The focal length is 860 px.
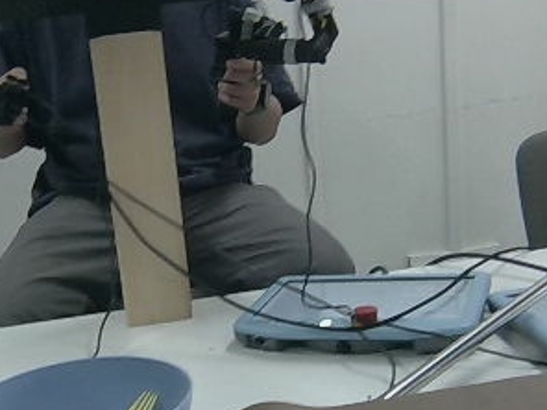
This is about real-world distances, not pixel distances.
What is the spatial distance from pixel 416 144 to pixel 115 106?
1.597m

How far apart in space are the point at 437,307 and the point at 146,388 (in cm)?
42.6

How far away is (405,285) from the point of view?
3.789 feet

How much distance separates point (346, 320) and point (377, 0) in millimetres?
1639

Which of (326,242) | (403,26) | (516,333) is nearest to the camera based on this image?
(516,333)

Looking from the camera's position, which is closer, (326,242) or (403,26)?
(326,242)

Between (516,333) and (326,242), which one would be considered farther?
(326,242)

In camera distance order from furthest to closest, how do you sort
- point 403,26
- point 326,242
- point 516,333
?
point 403,26, point 326,242, point 516,333

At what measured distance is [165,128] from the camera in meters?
1.175

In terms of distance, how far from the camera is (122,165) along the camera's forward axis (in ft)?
3.831

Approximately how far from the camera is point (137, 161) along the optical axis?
1.171m

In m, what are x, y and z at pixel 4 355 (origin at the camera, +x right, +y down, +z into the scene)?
(-0.359, 0.201, 1.117)

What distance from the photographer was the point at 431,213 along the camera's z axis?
8.774ft

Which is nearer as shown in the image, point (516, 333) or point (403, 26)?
point (516, 333)

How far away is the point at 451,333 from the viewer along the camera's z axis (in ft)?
3.192

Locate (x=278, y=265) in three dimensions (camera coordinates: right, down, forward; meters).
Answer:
(0.007, 0.097, 1.389)

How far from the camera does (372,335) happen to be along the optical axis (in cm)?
98.2

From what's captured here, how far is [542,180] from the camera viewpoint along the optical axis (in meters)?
1.779

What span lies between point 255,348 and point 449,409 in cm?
48.0

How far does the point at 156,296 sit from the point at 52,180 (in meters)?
0.542

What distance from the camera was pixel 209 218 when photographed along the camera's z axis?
1488mm

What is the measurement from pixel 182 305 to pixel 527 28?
5.781 feet

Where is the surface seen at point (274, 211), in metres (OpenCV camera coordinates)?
(0.001, 0.012, 1.491)
